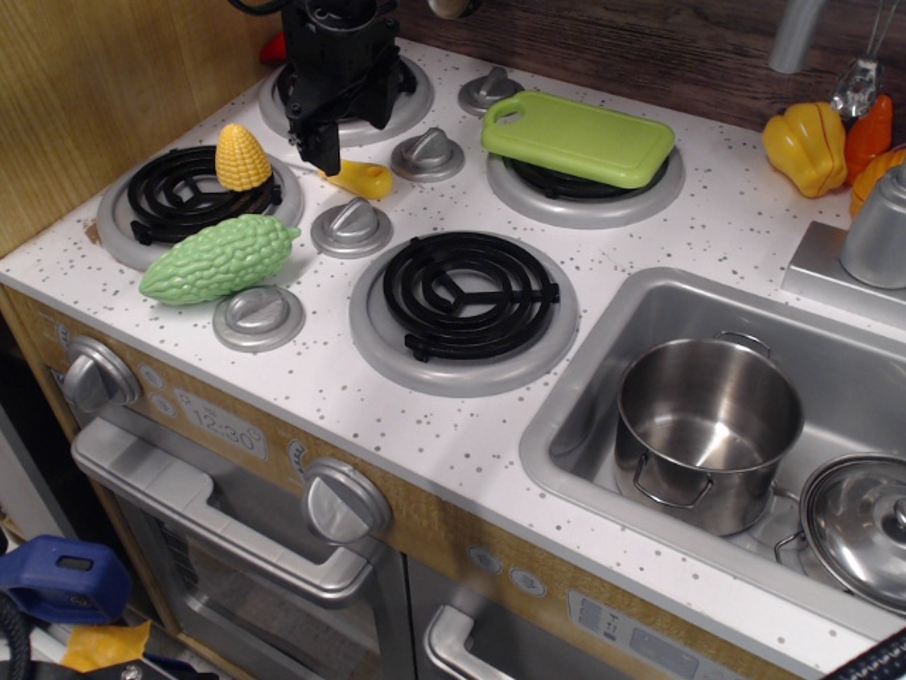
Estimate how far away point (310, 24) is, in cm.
47.8
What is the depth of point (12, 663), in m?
0.257
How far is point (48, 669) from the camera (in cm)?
25.5
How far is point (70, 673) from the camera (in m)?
0.254
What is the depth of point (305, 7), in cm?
48.2
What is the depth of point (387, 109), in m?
0.573
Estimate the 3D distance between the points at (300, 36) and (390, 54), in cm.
7.0
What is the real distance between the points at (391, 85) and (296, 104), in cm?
7.7
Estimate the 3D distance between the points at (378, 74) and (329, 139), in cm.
6.3
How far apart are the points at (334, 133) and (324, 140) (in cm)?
1.0
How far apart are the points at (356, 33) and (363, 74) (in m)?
0.046
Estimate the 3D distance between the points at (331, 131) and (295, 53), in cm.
5.0
